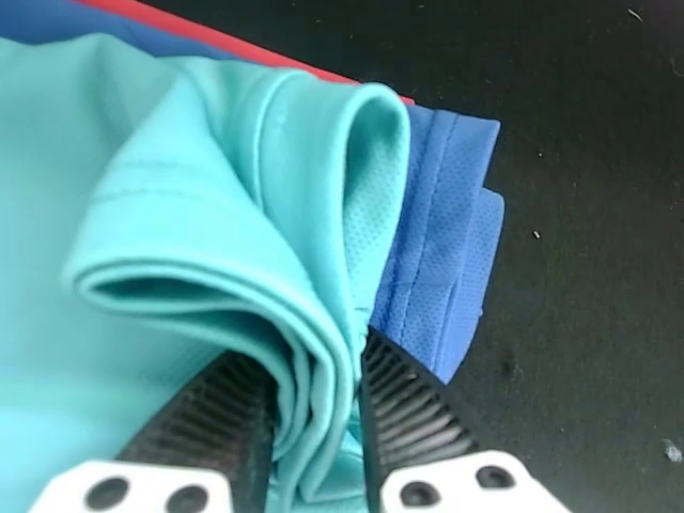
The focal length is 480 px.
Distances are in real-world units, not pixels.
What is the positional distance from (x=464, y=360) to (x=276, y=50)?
5.43 inches

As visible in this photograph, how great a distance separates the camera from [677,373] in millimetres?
222

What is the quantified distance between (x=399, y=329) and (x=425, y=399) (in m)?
0.049

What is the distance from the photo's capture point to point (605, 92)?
22.5 cm

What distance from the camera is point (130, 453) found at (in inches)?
3.25

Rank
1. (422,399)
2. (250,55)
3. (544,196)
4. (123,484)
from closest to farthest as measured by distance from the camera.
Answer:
1. (123,484)
2. (422,399)
3. (250,55)
4. (544,196)

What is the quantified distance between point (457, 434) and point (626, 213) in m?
0.181

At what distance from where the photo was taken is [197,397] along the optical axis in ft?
0.317

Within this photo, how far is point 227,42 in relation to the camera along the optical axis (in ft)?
0.538

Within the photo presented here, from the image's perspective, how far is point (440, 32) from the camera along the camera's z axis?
0.201 m

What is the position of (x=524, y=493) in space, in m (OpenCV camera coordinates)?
(0.029, 0.037, 0.074)

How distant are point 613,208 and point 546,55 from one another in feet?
0.247

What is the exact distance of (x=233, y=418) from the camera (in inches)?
3.65

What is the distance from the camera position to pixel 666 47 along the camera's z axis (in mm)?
241

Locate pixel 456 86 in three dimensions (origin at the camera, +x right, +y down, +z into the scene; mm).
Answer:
(50, -68, 202)

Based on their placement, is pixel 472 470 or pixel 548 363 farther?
pixel 548 363

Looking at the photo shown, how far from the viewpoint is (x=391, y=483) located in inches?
2.97

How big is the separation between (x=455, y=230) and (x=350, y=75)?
0.080m

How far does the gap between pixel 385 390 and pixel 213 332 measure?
0.121ft

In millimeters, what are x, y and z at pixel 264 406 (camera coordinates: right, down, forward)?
(-14, 31, 97)

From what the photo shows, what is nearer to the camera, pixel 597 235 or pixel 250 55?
pixel 250 55

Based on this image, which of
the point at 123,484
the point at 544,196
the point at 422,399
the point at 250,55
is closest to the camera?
the point at 123,484

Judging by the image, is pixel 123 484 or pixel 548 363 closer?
pixel 123 484
